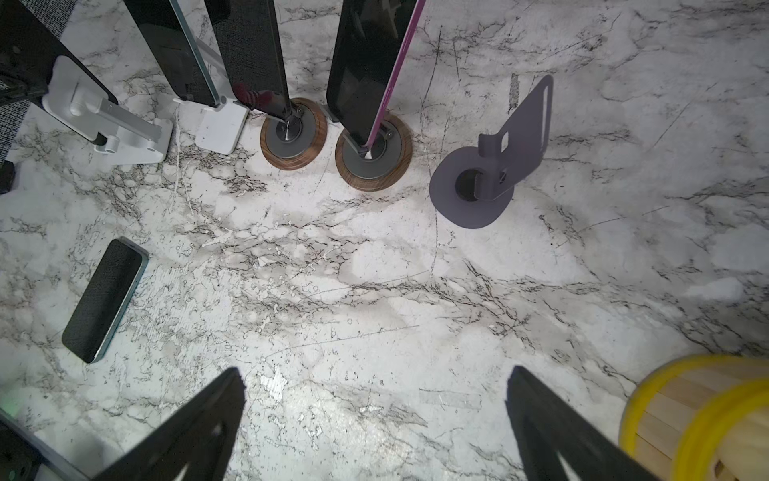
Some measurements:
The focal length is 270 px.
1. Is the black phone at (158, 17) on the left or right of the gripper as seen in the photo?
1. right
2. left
2. left
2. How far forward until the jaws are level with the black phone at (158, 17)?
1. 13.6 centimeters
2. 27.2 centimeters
2. 27.2 centimeters
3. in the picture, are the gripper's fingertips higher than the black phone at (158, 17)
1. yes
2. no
2. no
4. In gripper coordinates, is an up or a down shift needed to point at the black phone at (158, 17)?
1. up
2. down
1. up
